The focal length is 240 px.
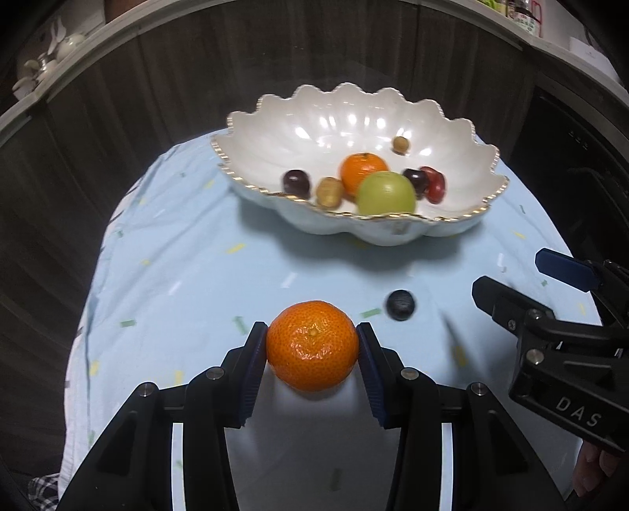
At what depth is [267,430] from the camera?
11.8cm

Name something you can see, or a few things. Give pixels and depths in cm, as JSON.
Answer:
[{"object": "orange", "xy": [362, 167], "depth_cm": 19.2}, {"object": "pale blue tablecloth", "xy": [188, 275], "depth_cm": 18.1}, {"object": "green apple", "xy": [386, 193], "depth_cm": 15.9}, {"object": "mandarin", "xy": [312, 346], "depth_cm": 9.7}, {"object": "dark round berry", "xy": [400, 304], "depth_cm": 15.1}, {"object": "white scalloped bowl", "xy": [275, 129], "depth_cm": 25.8}]

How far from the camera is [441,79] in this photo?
39.0 centimetres

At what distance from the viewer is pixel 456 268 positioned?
0.575 feet

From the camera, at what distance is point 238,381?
0.073 metres

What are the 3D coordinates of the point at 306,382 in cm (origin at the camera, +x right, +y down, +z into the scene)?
(-0.2, 4.9, 9.5)

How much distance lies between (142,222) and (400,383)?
279 millimetres

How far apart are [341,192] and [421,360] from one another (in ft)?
0.484

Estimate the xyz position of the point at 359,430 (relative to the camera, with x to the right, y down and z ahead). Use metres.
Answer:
(0.028, 0.096, 0.116)

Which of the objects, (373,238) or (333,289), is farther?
(333,289)

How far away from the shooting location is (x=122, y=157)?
17.81 inches

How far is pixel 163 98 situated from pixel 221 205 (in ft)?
1.390

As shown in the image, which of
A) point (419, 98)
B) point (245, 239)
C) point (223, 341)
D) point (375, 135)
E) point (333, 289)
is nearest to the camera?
point (223, 341)

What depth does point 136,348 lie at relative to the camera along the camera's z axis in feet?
0.471

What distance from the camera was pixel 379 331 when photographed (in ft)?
0.502

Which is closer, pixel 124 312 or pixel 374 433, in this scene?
pixel 374 433

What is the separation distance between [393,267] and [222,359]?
0.465 feet

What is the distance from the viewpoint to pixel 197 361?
14.3 centimetres
